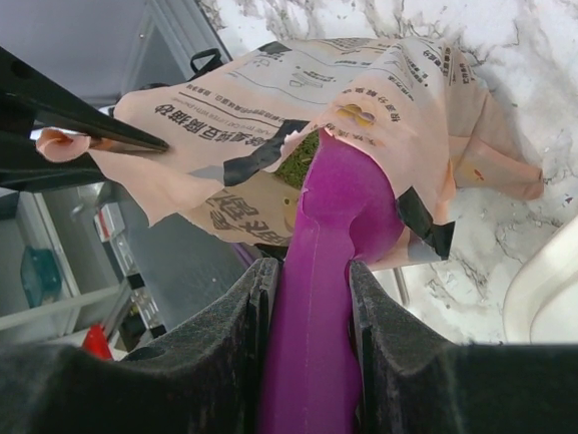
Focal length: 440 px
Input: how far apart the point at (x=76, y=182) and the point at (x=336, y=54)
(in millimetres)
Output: 195 mm
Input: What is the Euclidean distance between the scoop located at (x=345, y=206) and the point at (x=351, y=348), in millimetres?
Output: 75 mm
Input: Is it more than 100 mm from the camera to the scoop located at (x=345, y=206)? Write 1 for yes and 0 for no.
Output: 1
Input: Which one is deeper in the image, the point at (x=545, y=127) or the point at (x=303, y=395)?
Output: The point at (x=545, y=127)
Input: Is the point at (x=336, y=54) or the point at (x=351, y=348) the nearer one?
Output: The point at (x=351, y=348)
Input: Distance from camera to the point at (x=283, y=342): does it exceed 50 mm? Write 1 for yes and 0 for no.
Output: 1
